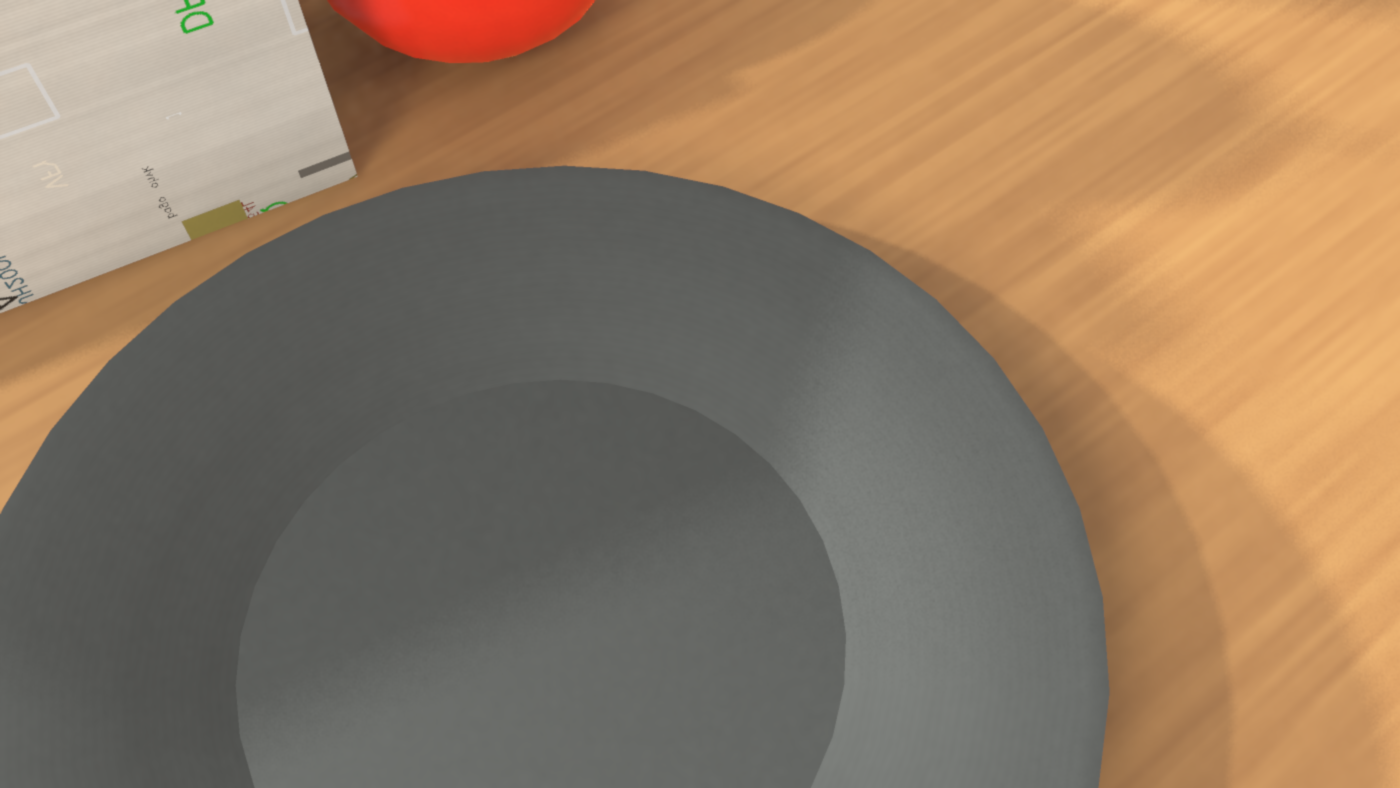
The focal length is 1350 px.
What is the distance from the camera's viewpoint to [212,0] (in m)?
0.23

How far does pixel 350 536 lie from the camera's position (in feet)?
0.76

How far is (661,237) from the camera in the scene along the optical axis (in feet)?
0.82

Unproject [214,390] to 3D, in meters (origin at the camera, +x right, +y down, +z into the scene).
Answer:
(-0.084, -0.001, 0.235)

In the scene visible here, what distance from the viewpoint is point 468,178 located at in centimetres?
25.3

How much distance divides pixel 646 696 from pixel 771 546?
0.03 m

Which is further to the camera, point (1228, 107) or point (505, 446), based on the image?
point (1228, 107)

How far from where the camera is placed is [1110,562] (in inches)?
9.10

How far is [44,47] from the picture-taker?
8.74 inches

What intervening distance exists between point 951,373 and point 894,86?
0.09 m

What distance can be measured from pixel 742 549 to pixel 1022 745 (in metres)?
0.06

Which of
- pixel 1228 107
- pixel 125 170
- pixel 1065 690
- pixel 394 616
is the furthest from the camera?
pixel 1228 107

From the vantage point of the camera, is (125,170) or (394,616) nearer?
(394,616)

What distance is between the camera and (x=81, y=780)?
0.20 m

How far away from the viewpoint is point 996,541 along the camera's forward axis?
0.22 m

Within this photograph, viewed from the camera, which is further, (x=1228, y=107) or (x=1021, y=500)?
(x=1228, y=107)

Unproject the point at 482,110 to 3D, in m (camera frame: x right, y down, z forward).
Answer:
(-0.046, -0.060, 0.288)

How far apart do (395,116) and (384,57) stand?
18mm

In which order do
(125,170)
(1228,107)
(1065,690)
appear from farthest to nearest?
(1228,107)
(125,170)
(1065,690)

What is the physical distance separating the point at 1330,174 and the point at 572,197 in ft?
0.51

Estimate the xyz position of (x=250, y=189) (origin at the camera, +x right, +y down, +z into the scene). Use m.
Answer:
(-0.089, -0.040, 0.267)

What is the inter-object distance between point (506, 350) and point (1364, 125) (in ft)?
0.61

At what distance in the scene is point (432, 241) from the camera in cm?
24.9
